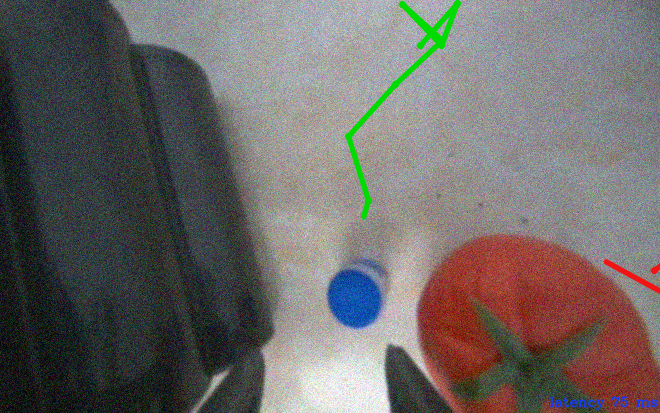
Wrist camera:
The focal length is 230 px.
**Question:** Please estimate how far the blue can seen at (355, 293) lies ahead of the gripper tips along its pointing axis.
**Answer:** about 39 mm

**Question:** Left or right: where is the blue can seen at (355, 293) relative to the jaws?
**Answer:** right

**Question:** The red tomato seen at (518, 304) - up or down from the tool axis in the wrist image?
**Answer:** up

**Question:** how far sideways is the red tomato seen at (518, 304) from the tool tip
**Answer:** 72 mm right

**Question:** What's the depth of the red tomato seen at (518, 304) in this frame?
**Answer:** about 87 mm

